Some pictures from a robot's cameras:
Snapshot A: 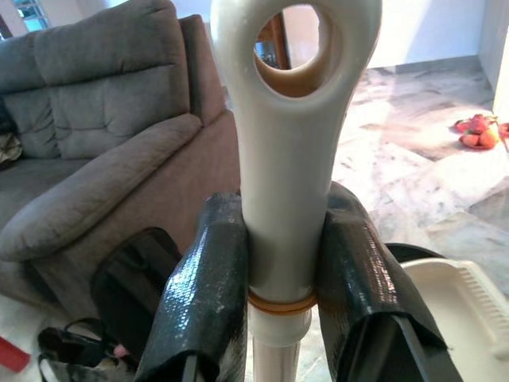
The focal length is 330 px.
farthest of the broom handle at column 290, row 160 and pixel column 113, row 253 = pixel column 113, row 253
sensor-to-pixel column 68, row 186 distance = 32.9 in
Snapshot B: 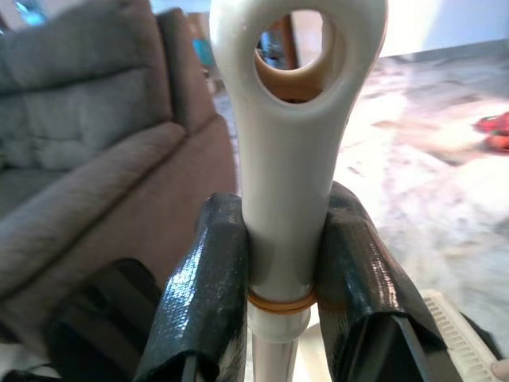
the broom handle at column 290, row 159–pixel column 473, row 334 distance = 20.4 in
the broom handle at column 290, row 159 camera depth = 2.5 in
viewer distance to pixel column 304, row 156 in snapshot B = 2.5 in
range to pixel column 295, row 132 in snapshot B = 2.4 in
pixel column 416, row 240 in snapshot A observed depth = 44.0 in
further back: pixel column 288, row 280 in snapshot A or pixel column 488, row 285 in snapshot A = pixel column 488, row 285 in snapshot A
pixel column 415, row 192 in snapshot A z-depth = 52.7 in
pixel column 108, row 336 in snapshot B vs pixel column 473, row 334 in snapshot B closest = pixel column 473, row 334 in snapshot B
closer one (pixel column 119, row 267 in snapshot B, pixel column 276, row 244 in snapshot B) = pixel column 276, row 244 in snapshot B
